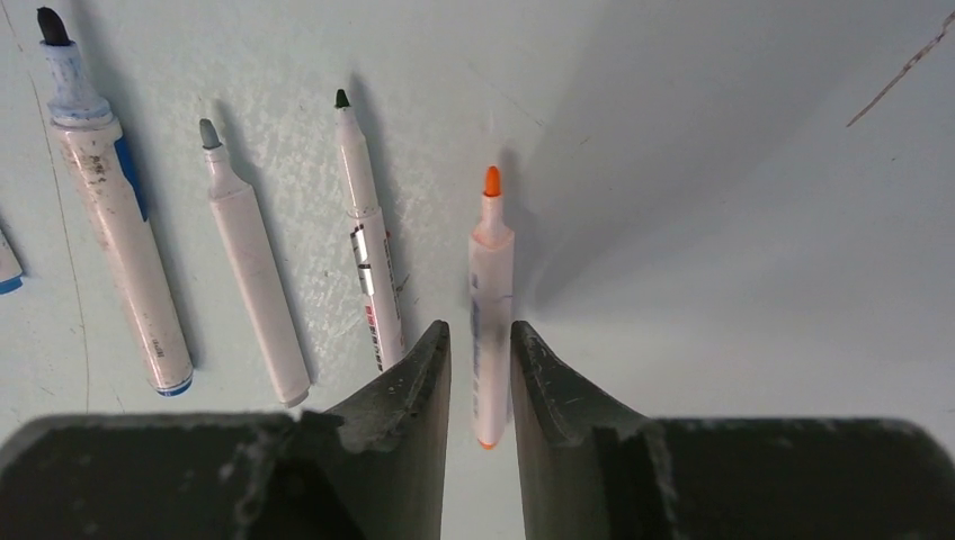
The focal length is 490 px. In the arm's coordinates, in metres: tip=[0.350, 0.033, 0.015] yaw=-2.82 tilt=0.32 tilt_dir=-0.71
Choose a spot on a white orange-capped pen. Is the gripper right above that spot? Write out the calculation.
White orange-capped pen: pixel (492, 236)
Spot straight below the gripper: (479, 328)
Gap right in the image ≈ 0.004 m
Gap up in the image ≈ 0.032 m
Image right, in the arm's axes = (cos(yaw), sin(yaw)) = (cos(-2.82), sin(-2.82)) = (-0.949, -0.316)
Image up, in the arm's axes = (-sin(yaw), cos(yaw)) = (0.316, -0.949)
Move = gap right × image right + gap up × image up = 0.004 × (-0.949, -0.316) + 0.032 × (0.316, -0.949) = (0.006, -0.032) m
Goal = tip + move = (0.350, 0.033) + (0.006, -0.032) = (0.356, 0.001) m
Distance to move = √(0.006² + (-0.032)²) = 0.033 m
Lined up (within 0.02 m)? 0.033 ≥ 0.02, so no
